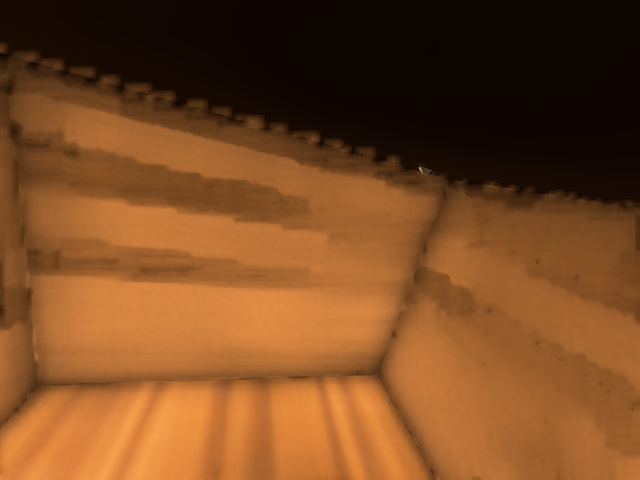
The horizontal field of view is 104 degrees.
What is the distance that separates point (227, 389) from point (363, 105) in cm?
29.3

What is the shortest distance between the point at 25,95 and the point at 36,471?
252 mm

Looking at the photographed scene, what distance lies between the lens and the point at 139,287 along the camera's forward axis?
8.58 inches

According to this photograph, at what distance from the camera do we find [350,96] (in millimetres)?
67

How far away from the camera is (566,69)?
0.033m

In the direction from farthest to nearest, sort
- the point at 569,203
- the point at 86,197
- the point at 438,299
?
1. the point at 438,299
2. the point at 86,197
3. the point at 569,203

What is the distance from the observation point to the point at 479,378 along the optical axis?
20.3 cm

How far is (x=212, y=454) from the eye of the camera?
0.205m

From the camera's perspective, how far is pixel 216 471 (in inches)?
7.67

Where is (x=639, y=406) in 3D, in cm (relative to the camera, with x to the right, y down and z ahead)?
(16.0, 8.4, 12.5)

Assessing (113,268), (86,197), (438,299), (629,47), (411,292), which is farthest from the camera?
(411,292)

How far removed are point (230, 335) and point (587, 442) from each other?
0.884 feet

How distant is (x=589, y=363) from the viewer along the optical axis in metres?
0.144

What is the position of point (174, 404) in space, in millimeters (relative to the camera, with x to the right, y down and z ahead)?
(-137, 155, 235)

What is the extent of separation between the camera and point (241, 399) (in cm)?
25.5

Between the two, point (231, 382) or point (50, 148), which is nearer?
point (50, 148)

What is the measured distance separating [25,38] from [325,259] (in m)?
0.221

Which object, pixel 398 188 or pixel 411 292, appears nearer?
pixel 398 188

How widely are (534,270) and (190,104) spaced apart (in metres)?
0.269

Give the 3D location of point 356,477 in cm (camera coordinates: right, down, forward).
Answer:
(3.1, 20.3, 21.3)

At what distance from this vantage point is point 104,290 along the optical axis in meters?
0.211

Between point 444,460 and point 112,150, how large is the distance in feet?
1.221

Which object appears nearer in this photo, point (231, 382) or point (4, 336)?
point (4, 336)
